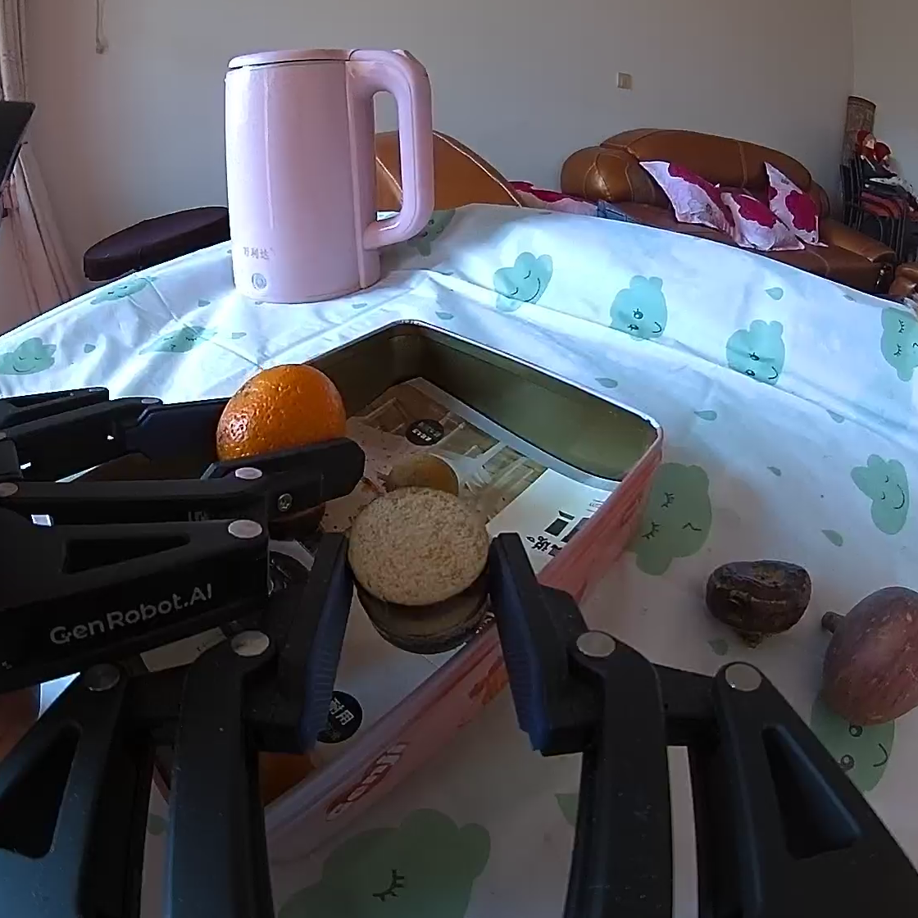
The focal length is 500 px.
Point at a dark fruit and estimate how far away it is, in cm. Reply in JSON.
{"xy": [763, 597], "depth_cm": 13.1}
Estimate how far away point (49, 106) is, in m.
1.43
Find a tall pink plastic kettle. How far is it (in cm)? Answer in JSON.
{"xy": [298, 113], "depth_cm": 33.2}
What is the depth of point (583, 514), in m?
0.20
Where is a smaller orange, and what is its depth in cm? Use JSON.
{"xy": [289, 405], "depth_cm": 15.5}
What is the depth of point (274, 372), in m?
0.16
